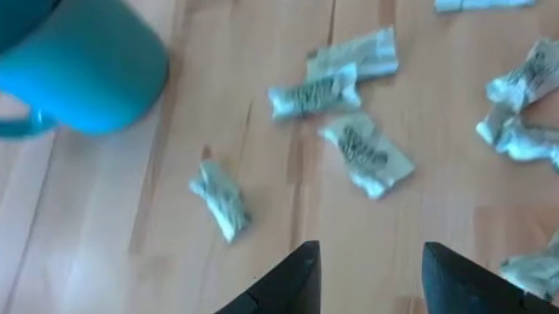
### How far sideways must you move the gripper to be aligned with the packet located at (380,166)? (in mm)
right by 14 mm

### How far sideways must you move the gripper to be aligned with the cup located at (84,69)? (in mm)
left by 168 mm

### Question for the scene: gripper goes 250 mm ahead in its facing direction — is the packet located at (380,166) still beyond it?
no

### Find how much the cup located at (84,69) is above or below the end effector axis, per the wrist camera. (in mm)
up by 43 mm

### How far forward must the end effector still travel before its fingertips draw even with the cup located at (84,69)? (in mm)
156 mm

